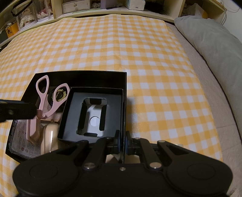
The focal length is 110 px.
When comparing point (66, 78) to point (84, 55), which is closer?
point (66, 78)

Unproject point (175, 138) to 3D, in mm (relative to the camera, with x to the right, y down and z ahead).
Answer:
(103, 66, 200)

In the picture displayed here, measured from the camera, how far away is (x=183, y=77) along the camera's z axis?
11.05 inches

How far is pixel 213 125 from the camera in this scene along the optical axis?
0.219 m

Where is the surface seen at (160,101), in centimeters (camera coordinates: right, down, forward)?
(8.0, -0.7, 24.0)

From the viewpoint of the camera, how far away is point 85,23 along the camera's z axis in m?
0.388

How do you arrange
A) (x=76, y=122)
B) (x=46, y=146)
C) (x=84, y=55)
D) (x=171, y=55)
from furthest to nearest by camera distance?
(x=171, y=55)
(x=84, y=55)
(x=76, y=122)
(x=46, y=146)

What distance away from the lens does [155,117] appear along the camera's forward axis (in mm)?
221

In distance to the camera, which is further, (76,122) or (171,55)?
(171,55)

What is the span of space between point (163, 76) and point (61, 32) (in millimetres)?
439

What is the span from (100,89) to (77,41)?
26.6cm

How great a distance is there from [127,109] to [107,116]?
54 mm

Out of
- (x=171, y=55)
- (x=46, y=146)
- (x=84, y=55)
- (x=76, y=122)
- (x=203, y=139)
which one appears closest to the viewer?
(x=46, y=146)

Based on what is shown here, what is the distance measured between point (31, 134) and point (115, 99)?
159mm

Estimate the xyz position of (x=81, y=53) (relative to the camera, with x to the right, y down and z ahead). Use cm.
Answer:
(-12.6, -15.3, 29.8)

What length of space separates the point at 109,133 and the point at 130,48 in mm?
269

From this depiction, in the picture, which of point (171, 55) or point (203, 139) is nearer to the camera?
point (203, 139)

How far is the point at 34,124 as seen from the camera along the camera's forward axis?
0.450 ft

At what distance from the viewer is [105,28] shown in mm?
368

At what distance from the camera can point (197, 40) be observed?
13.29 inches

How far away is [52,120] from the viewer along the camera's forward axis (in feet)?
0.602

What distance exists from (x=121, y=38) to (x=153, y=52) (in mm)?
123

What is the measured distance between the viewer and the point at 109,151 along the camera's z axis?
8.7 centimetres
